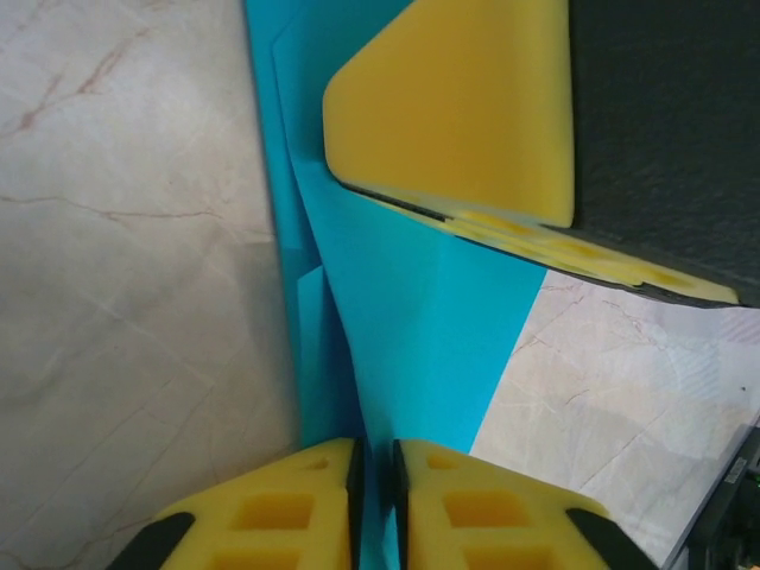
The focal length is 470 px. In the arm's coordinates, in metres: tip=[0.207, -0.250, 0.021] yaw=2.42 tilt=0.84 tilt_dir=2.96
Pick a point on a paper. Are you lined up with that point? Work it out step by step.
Paper: at (416, 320)
Where the gripper would land if lowered vertically: (371, 460)
Gap right in the picture ≈ 0.015 m
Gap up in the picture ≈ 0.027 m
Picture right, in the arm's axes = (cos(yaw), sin(yaw)) = (cos(2.42), sin(2.42)) = (-0.751, 0.661)
Picture up, in the arm's axes = (-sin(yaw), cos(yaw)) = (-0.661, -0.751)
Move = gap right × picture right + gap up × picture up = 0.015 × (-0.751, 0.661) + 0.027 × (-0.661, -0.751) = (-0.029, -0.010) m
Target = tip + move = (0.207, -0.250) + (-0.029, -0.010) = (0.178, -0.260) m
Length of the move = √((-0.029)² + (-0.010)²) = 0.031 m
Lined up (within 0.02 m)? 0.031 ≥ 0.02, so no
